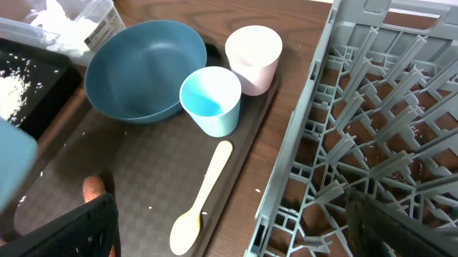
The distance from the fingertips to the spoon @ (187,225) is 22 cm.
